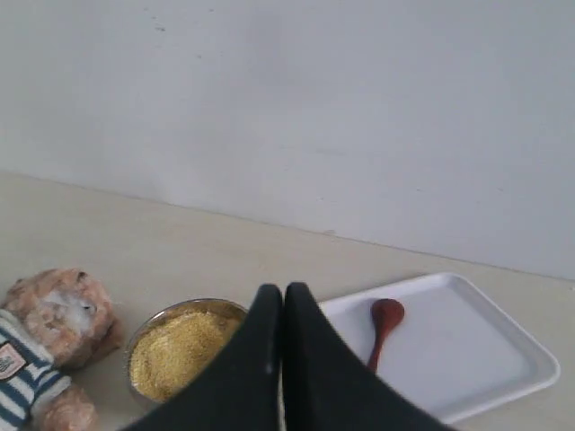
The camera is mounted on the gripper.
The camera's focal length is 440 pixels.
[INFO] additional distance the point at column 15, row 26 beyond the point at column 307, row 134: 4.9 inches
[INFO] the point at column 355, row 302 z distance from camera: 23.1 inches
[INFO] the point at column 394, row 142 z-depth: 24.3 inches
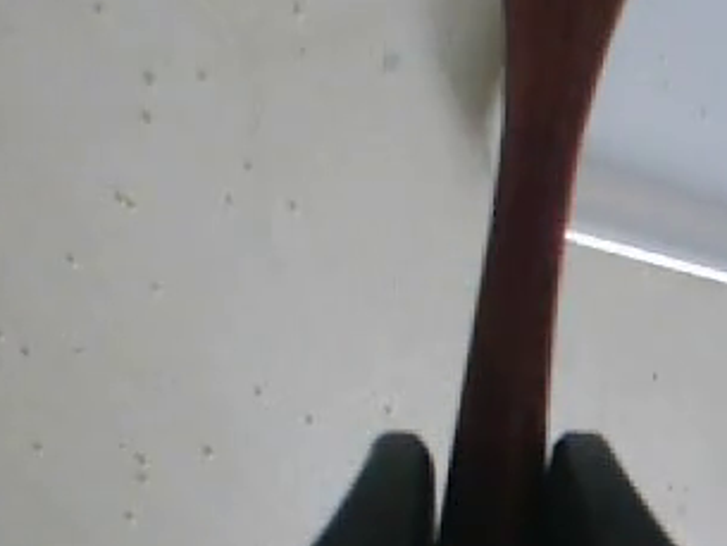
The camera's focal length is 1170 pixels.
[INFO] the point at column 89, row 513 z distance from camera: 11.5 inches
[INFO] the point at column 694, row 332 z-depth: 13.7 inches
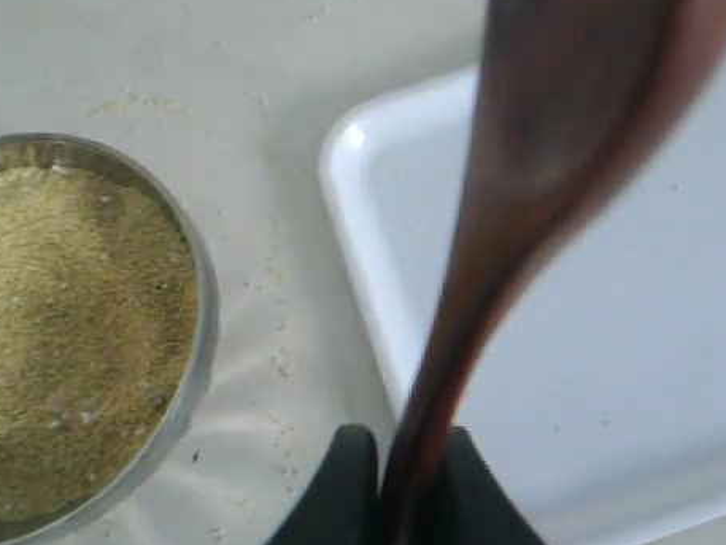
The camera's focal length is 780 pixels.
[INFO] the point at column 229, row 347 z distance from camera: 12.4 inches
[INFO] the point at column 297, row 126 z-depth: 13.6 inches
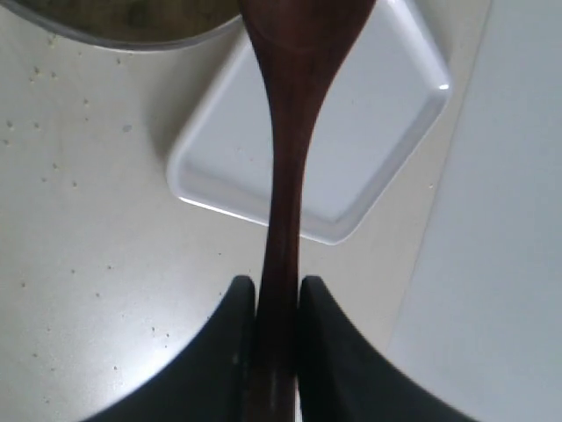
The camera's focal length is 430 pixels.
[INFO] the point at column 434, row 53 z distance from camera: 14.3 inches
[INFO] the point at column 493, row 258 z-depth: 21.7 inches
